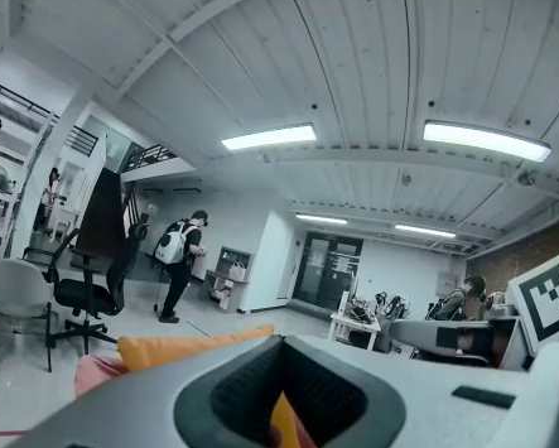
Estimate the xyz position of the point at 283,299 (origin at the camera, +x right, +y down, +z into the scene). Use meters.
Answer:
(0.110, 2.219, 5.288)

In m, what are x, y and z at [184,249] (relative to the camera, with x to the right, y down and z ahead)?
(-1.224, 0.309, 2.300)

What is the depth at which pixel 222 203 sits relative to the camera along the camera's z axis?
4695mm

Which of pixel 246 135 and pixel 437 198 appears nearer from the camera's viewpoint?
pixel 246 135

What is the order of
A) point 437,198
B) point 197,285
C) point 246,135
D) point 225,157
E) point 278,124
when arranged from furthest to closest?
1. point 197,285
2. point 225,157
3. point 437,198
4. point 278,124
5. point 246,135

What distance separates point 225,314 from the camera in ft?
10.814

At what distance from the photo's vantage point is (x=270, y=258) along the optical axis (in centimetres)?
447.1

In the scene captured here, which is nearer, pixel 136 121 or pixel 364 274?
pixel 136 121

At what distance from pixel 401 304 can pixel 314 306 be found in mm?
3486

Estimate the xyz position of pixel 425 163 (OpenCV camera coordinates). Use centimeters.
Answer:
(167.7, -73.9, 186.0)

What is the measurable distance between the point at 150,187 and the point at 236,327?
16.910 feet

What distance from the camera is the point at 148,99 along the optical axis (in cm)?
213.3

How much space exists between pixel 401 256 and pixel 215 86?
559.8 cm

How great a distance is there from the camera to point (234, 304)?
357.7 centimetres

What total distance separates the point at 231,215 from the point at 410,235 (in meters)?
4.411

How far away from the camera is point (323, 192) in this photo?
3.820 metres

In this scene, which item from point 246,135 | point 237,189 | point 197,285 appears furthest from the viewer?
point 237,189

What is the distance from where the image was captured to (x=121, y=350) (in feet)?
0.835

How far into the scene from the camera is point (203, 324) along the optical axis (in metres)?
2.569

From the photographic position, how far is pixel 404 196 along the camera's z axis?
9.706ft

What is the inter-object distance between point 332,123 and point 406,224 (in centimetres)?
262.7

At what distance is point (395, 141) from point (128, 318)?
394.9 cm

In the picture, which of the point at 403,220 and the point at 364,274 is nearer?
the point at 403,220
